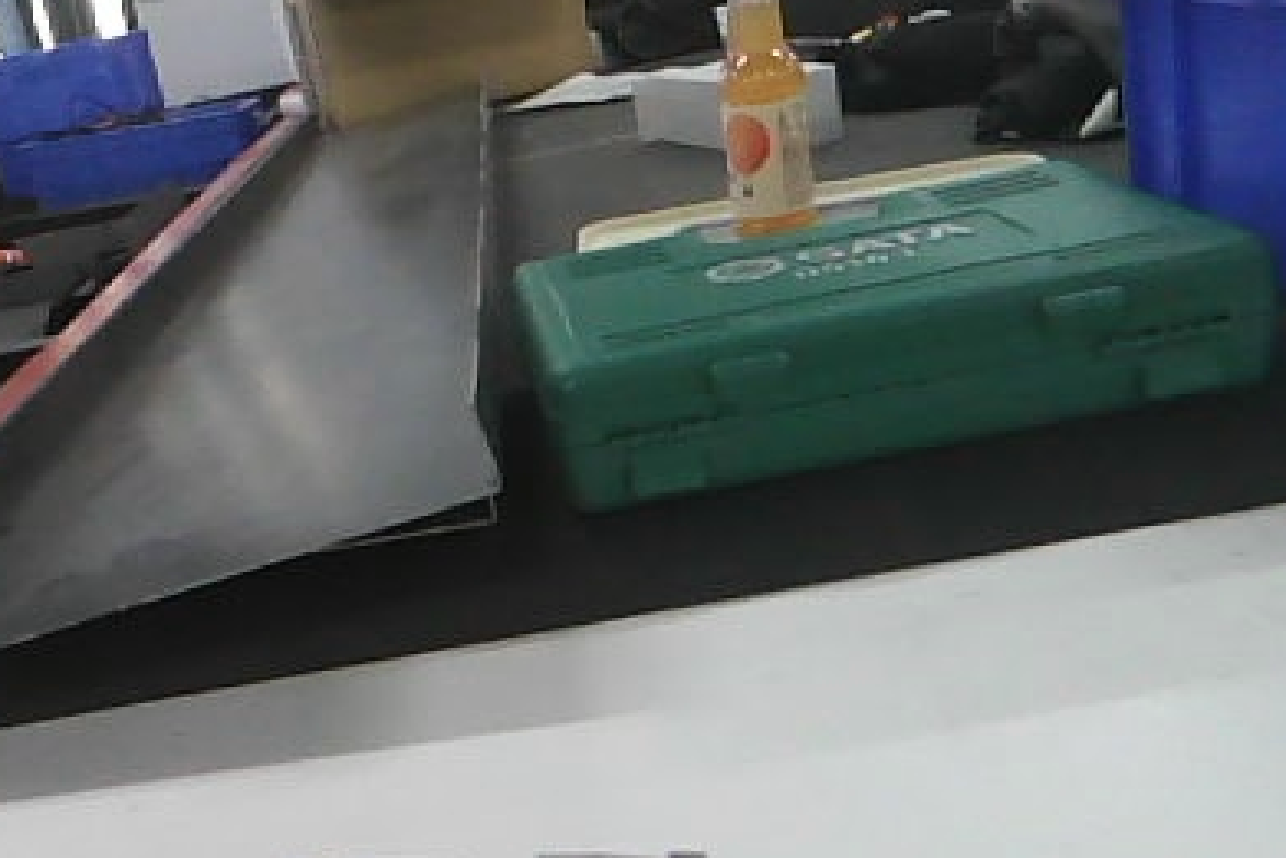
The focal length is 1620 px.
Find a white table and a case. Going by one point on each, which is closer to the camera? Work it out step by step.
White table: pixel (1126, 797), depth ~ 55.0 cm
Case: pixel (892, 320), depth ~ 76.0 cm
Comparison: 55.0 < 76.0
Closer to the camera: white table
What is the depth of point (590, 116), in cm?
228.9
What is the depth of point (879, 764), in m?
0.598
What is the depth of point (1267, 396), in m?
0.780
